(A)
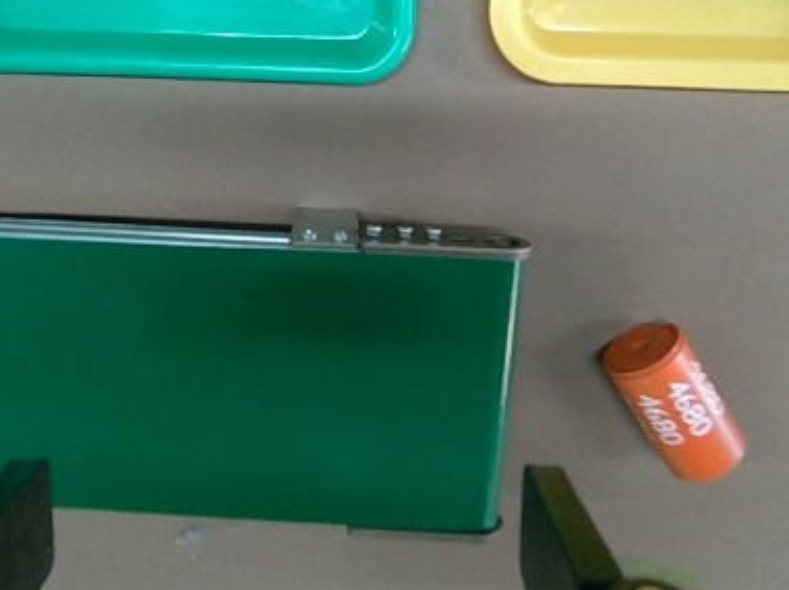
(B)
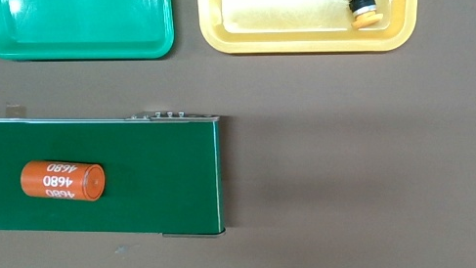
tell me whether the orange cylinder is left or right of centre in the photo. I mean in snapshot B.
Left
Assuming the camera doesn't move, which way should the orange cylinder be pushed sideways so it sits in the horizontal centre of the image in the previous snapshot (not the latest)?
Left
